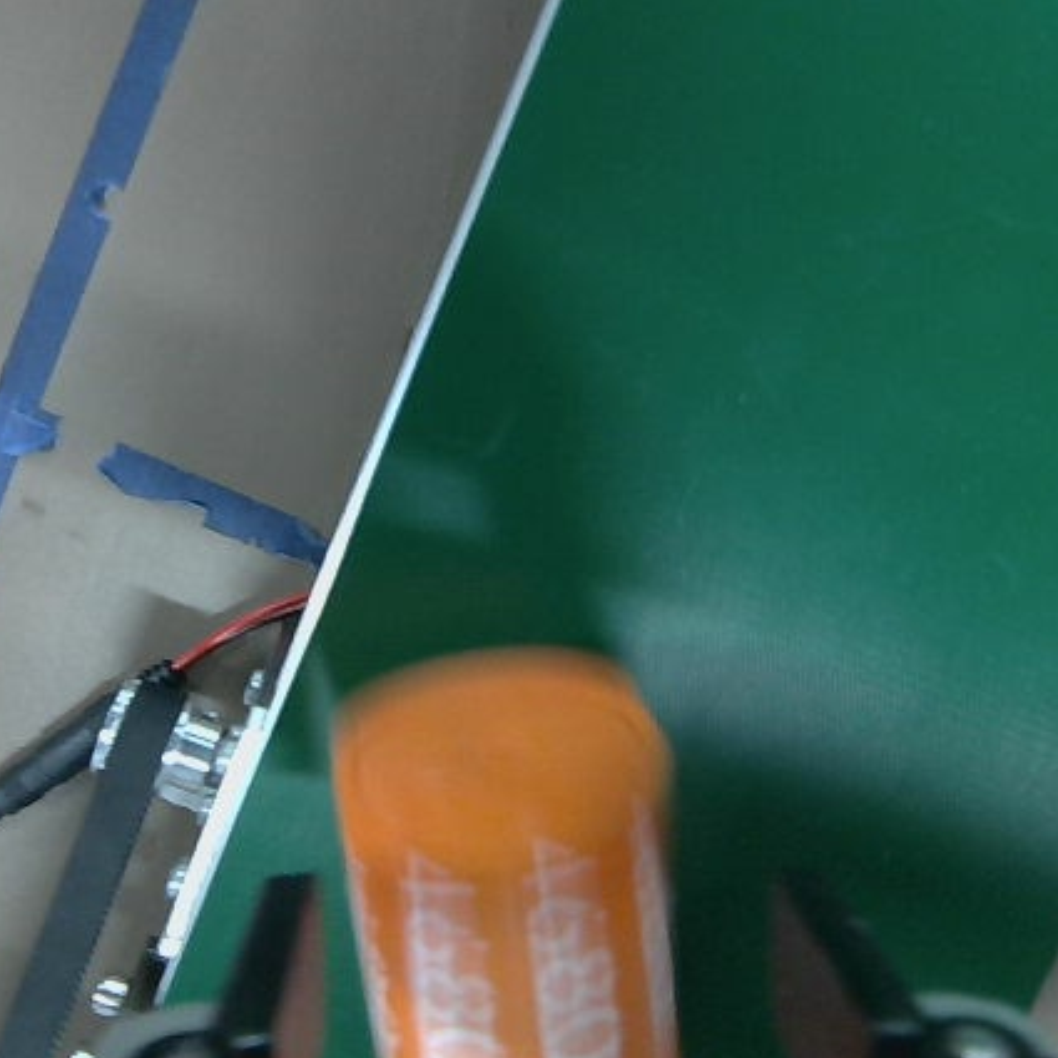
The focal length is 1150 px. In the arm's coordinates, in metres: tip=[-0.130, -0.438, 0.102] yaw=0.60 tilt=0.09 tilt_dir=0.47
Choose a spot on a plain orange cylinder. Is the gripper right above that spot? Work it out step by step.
Plain orange cylinder: pixel (501, 775)
Where the gripper would land: (539, 930)
Gap right in the image ≈ -0.004 m
Gap up in the image ≈ 0.017 m
Image right, in the arm's axes = (cos(yaw), sin(yaw)) = (cos(0.60), sin(0.60)) = (0.825, 0.565)
Image up, in the arm's axes = (-sin(yaw), cos(yaw)) = (-0.565, 0.825)
Move = gap right × image right + gap up × image up = -0.004 × (0.825, 0.565) + 0.017 × (-0.565, 0.825) = (-0.013, 0.012) m
Target = tip + move = (-0.130, -0.438) + (-0.013, 0.012) = (-0.143, -0.426) m
Distance to move = √((-0.013)² + 0.012²) = 0.018 m
Lined up (within 0.02 m)? 0.018 < 0.02, so yes
